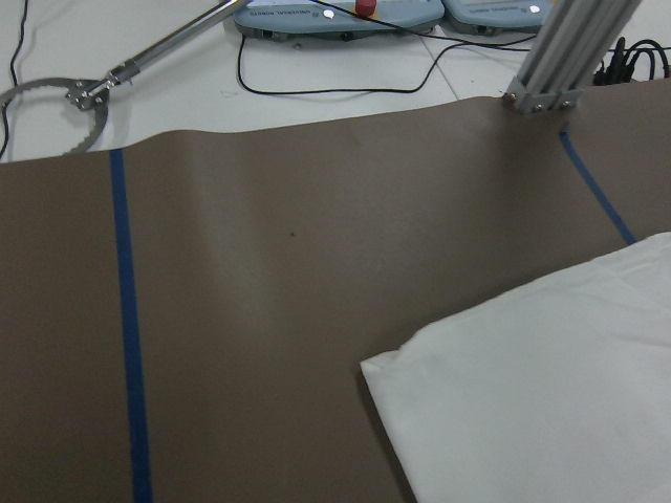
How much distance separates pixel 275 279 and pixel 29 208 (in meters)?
0.19

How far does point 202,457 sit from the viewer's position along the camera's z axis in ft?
0.93

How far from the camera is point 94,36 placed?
0.63 metres

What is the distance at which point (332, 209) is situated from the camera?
391mm

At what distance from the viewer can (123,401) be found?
294mm

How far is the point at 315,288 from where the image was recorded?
35.1 centimetres

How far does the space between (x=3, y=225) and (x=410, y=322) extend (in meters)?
0.30

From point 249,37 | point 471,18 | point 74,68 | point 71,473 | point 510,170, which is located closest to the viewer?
point 71,473

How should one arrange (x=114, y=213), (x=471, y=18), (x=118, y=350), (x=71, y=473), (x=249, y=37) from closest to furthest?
(x=71, y=473) → (x=118, y=350) → (x=114, y=213) → (x=249, y=37) → (x=471, y=18)

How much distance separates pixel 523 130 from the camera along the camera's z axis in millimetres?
468

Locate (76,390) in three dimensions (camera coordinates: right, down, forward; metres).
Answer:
(-0.157, 0.082, 0.294)

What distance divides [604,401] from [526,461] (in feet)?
0.24

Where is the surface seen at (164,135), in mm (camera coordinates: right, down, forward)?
(-143, -99, 405)

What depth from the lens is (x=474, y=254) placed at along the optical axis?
0.38m

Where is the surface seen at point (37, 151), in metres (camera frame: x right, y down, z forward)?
(-0.315, -0.109, 0.512)

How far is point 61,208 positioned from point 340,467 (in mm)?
271

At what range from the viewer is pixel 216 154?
406 millimetres

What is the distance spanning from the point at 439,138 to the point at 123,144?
13.37 inches

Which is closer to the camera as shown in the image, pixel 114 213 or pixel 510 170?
pixel 114 213

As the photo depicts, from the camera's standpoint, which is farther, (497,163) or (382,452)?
(497,163)

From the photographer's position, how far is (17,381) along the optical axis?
0.29 metres

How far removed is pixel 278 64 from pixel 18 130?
0.31 m
